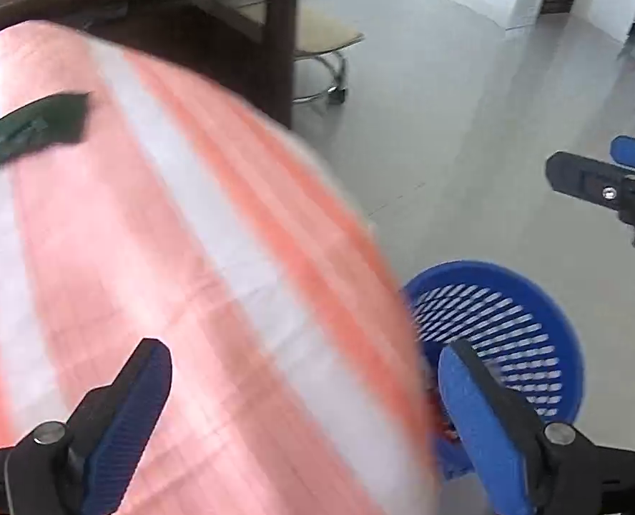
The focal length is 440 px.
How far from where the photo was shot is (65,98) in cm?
24.0

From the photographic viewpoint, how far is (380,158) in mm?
997

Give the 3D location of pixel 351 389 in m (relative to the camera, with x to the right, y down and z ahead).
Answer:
(0.013, 0.051, 0.164)

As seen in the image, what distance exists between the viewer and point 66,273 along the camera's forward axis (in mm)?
179

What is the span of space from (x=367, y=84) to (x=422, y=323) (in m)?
0.87

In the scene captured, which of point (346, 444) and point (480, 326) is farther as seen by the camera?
point (480, 326)

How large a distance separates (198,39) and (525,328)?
857 mm

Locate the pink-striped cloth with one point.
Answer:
(97,302)

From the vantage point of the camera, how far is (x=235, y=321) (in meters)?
0.17

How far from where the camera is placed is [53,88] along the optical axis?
25.9cm

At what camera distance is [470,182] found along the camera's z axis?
39.34 inches

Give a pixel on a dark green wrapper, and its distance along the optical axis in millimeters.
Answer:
(33, 132), 222 millimeters

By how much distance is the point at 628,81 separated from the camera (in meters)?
1.80

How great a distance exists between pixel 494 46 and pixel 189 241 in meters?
1.89

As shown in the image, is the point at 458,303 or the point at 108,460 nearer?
the point at 108,460

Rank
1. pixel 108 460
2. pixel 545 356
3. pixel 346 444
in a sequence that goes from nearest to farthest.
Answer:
pixel 108 460
pixel 346 444
pixel 545 356

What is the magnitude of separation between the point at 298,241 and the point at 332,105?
38.89 inches

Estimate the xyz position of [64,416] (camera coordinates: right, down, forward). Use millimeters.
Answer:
(-96, 63, 141)

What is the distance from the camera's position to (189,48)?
87.0 cm
